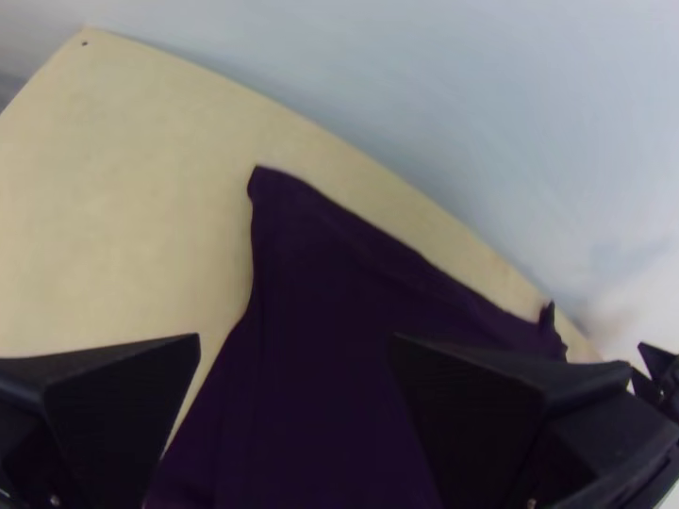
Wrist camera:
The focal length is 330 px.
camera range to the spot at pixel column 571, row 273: 463 mm
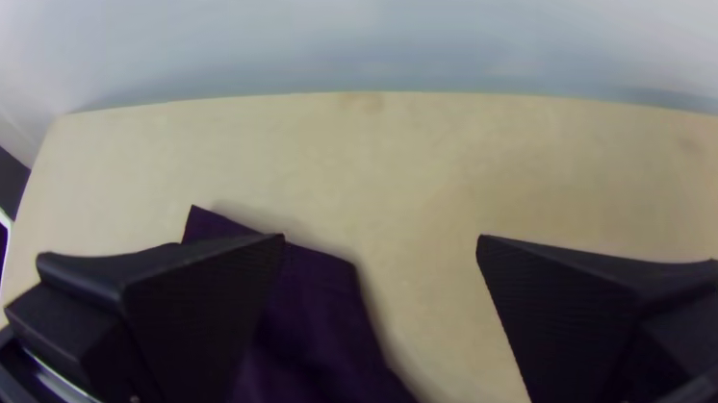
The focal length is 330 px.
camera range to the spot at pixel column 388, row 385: 174 mm
